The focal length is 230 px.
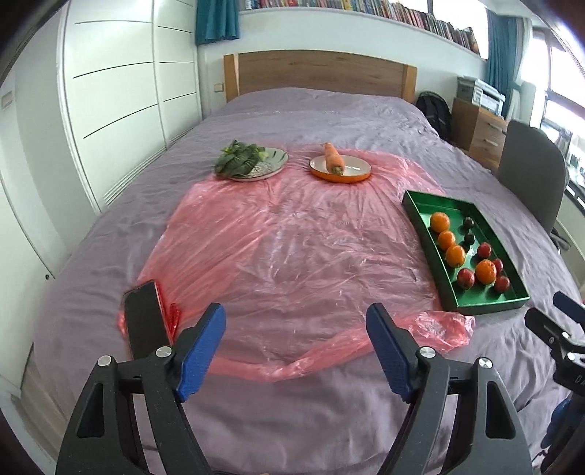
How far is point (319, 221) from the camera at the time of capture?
0.408 meters

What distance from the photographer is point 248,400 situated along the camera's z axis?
0.203 meters

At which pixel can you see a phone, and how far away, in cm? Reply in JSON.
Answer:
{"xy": [144, 325], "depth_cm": 26.0}

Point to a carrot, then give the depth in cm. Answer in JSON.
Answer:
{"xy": [333, 158], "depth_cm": 54.1}

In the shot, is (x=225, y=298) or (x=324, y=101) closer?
(x=225, y=298)

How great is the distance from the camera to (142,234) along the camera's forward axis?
0.386 meters

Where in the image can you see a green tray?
(416,204)

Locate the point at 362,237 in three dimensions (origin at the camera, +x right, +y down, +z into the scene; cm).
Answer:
(11.9, -1.5, 37.5)

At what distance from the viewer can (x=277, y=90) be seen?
4.198ft

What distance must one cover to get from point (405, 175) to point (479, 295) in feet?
1.199

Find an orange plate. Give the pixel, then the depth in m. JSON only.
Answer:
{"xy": [360, 171], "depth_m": 0.560}

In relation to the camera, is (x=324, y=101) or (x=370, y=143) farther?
(x=324, y=101)

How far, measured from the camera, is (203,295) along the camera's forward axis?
0.297 m

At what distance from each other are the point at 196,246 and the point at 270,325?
19.2 centimetres

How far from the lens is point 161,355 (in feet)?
0.217

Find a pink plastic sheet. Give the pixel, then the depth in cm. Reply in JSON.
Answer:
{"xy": [285, 241], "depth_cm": 37.2}

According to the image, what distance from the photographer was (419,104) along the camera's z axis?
1370 mm

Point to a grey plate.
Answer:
(274, 163)

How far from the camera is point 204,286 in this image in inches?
12.08

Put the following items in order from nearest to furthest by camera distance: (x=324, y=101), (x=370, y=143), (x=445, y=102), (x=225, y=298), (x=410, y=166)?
(x=225, y=298)
(x=410, y=166)
(x=370, y=143)
(x=324, y=101)
(x=445, y=102)

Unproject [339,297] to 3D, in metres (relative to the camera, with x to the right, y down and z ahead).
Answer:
(0.062, 0.068, 0.294)

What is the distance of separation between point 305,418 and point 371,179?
534 millimetres

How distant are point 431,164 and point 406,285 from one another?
0.629 meters
